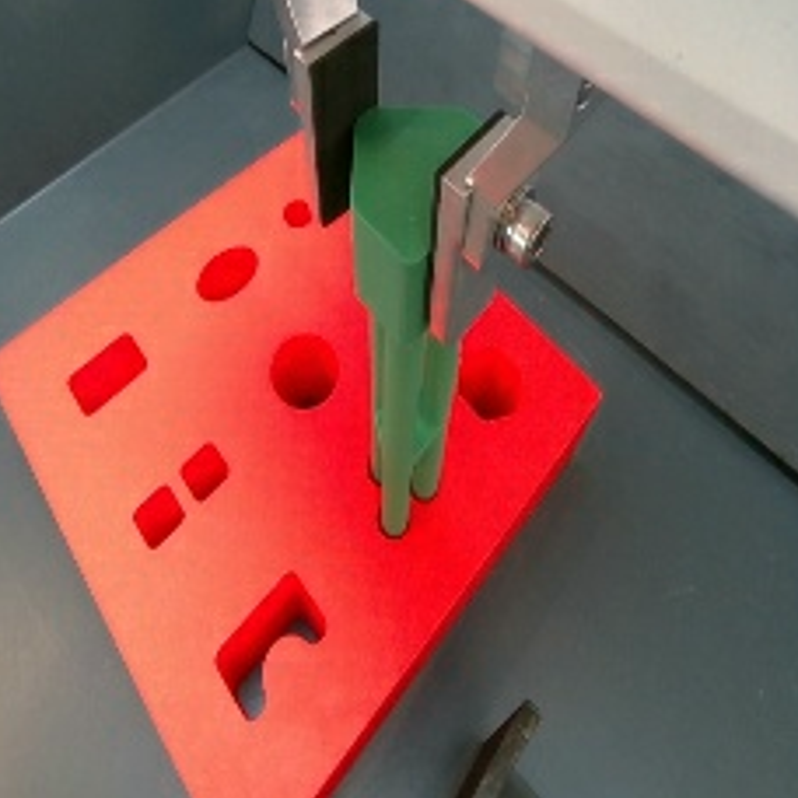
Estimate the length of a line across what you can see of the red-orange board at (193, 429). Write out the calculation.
Real size ≈ 23.6 cm
Edge pixels: (48, 318), (445, 622)
Apparent size = sqrt((445 - 48)^2 + (622 - 318)^2) = 500 px
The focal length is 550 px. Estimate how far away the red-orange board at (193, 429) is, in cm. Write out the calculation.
Depth = focal length * real size / apparent size = 550 * 23.6 / 500 = 26.0 cm
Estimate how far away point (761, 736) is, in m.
0.257
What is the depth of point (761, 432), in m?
0.321
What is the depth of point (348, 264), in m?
0.316
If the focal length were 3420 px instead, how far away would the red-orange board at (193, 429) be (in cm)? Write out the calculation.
Depth = focal length * real size / apparent size = 3420 * 23.6 / 500 = 161.4 cm
